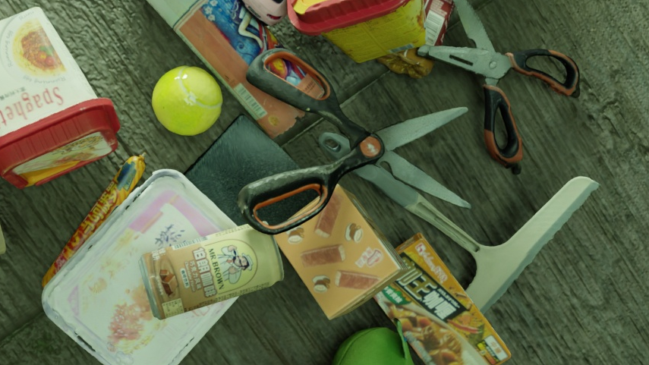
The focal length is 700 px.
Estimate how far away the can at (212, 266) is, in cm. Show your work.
Edges: (145, 288), (278, 247)
Real size ≈ 12.0 cm
Apparent size = √((278 - 145)² + (288 - 247)²) = 139 px
Depth = focal length × real size / apparent size = 700 × 12.0 / 139 = 60.4 cm
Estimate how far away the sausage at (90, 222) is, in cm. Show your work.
Edges: (140, 154), (45, 286)
Real size ≈ 15.4 cm
Apparent size = √((140 - 45)² + (286 - 154)²) = 163 px
Depth = focal length × real size / apparent size = 700 × 15.4 / 163 = 66.1 cm
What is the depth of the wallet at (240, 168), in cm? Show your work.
Edges: (272, 139), (212, 201)
Real size ≈ 8.6 cm
Apparent size = √((272 - 212)² + (201 - 139)²) = 86 px
Depth = focal length × real size / apparent size = 700 × 8.6 / 86 = 70.0 cm
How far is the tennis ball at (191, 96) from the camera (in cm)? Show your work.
Edges: (151, 100), (223, 100)
Real size ≈ 6.7 cm
Apparent size = 223 - 151 = 72 px
Depth = focal length × real size / apparent size = 700 × 6.7 / 72 = 65.1 cm
